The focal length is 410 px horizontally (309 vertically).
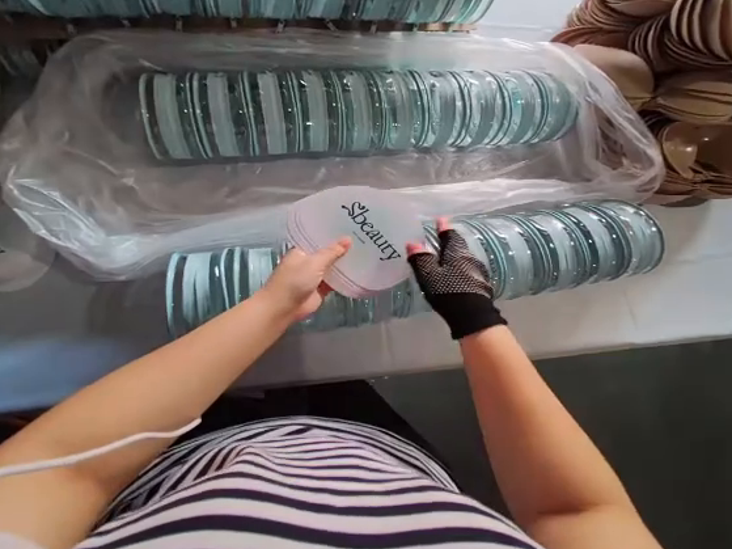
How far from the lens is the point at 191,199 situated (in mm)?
594

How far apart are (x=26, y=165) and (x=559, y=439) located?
0.677 meters

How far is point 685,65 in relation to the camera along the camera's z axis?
0.610m

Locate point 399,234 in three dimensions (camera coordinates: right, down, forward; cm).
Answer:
(3.7, -6.0, 45.7)

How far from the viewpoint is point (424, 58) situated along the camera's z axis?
2.002 feet

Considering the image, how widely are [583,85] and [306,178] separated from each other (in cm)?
46.9

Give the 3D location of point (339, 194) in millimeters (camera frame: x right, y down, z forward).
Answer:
(-30, -117, 441)

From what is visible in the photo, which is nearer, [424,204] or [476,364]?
[476,364]

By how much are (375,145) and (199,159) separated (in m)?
0.270

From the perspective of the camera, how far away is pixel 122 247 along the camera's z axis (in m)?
0.538

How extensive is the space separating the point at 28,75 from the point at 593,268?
87.4cm

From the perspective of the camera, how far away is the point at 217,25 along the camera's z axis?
0.510 metres

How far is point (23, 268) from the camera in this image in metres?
0.563

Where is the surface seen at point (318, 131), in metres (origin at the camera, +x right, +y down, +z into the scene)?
(-0.070, -0.277, 0.573)

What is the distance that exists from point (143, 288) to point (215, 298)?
195 millimetres

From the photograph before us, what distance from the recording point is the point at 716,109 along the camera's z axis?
647 millimetres

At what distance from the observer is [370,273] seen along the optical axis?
0.453 metres

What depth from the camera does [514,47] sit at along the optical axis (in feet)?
1.888

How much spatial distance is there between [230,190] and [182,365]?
1.212ft
